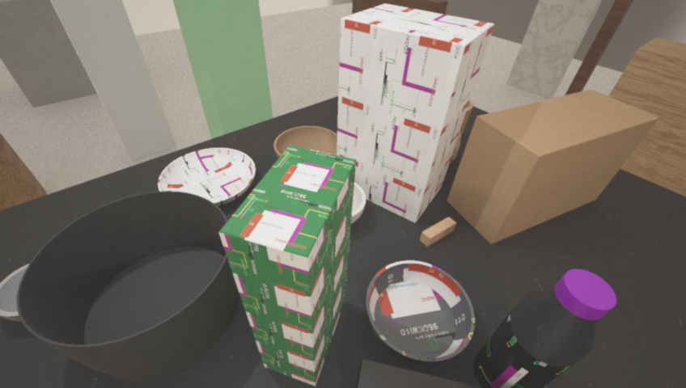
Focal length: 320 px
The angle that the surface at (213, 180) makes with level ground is 0 deg.
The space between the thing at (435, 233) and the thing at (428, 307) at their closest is 2 inches.
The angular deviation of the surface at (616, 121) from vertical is 90 deg.
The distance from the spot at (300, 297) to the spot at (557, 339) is 7 inches.
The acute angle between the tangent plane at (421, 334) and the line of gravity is 90 deg.
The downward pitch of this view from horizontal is 42 deg.
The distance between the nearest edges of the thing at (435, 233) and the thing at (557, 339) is 5 inches.
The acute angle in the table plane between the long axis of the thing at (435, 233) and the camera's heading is 54 deg.
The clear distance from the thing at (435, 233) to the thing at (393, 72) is 1 inch.
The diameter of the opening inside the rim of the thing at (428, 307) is 4 inches.
